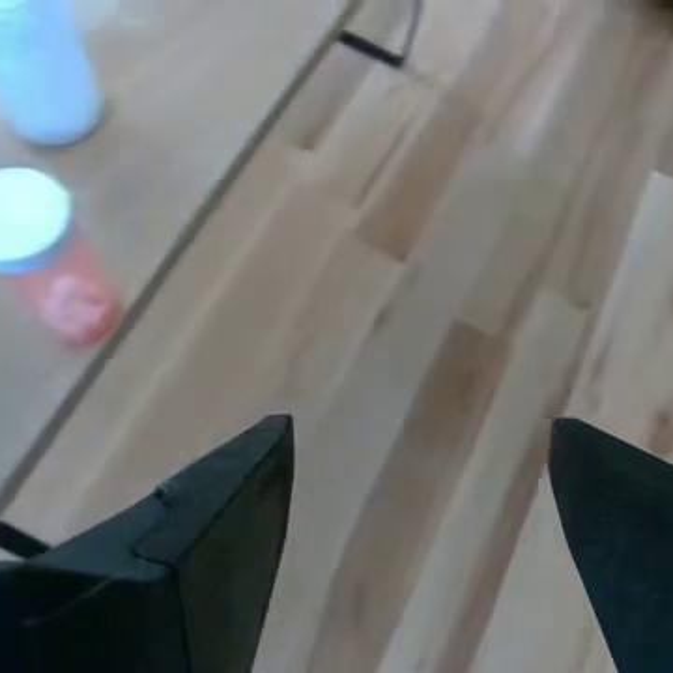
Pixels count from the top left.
(1) To push the white bottle seen at (19, 30) aside, should the gripper travel along the right or left part of the frame?
Solution: left
(2) Measured horizontally, which side edge of the photo is a longer distance from the pink bottle seen at (14, 232): right or left?
Solution: right
